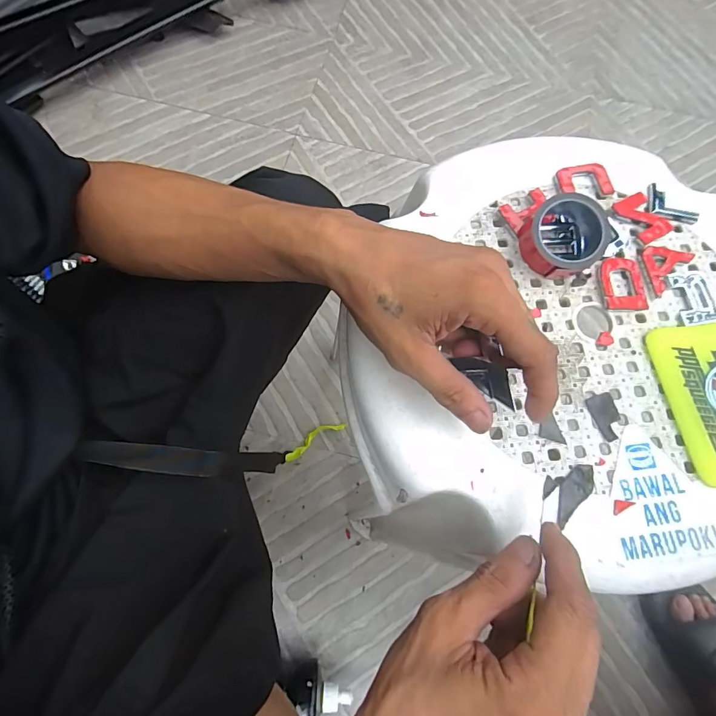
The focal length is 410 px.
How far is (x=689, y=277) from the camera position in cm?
27.9

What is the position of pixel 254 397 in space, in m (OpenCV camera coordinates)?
(-0.093, 0.036, 0.371)

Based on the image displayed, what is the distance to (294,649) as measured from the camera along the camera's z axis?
582mm

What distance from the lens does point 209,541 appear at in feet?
1.24

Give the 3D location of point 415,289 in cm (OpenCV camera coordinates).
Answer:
(2.8, -3.4, 20.0)

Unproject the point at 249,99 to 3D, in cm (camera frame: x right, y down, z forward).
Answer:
(-22.6, -53.8, 85.4)

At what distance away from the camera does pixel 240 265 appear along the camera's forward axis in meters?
0.25

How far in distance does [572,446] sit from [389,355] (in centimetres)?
12.9

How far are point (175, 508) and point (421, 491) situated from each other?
262 millimetres

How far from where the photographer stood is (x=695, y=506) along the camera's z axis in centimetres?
23.8

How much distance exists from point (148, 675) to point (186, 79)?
3.320 ft

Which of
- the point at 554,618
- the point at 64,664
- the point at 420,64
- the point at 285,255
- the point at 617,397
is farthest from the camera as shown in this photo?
the point at 420,64

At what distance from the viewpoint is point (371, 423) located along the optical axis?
0.838 feet

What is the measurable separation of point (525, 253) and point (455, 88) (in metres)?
0.81

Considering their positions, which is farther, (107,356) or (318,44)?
(318,44)

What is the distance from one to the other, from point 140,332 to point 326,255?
20.3 centimetres

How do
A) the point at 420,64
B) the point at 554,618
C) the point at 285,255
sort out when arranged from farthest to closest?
the point at 420,64, the point at 285,255, the point at 554,618

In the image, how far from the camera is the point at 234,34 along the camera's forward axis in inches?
35.88

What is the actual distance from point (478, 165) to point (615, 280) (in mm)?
134

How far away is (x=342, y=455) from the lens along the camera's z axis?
2.187 ft

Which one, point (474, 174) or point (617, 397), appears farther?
point (474, 174)

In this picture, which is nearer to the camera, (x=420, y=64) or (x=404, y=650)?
(x=404, y=650)

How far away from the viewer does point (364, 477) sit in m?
0.65
